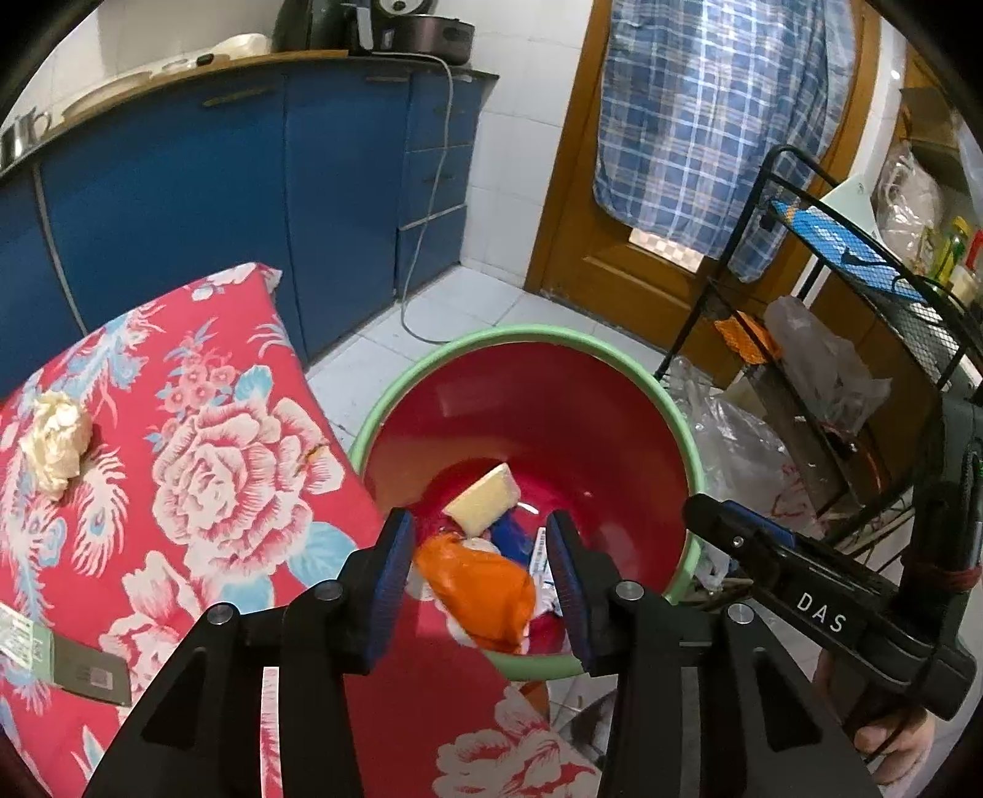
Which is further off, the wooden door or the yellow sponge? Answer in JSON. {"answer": "wooden door"}
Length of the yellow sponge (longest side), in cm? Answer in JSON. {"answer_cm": 8.7}
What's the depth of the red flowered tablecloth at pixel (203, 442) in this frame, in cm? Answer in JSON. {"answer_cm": 17.6}
